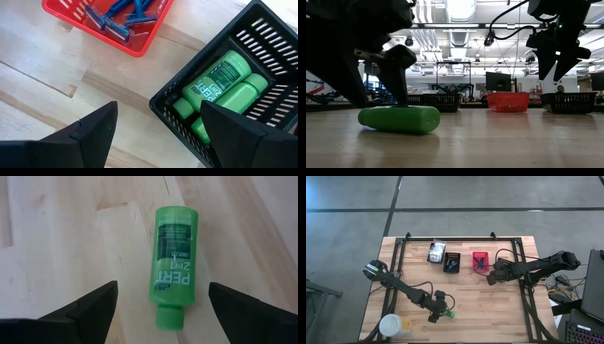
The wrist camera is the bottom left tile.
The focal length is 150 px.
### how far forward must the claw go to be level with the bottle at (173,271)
~0.006 meters

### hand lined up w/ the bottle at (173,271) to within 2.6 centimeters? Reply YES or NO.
YES

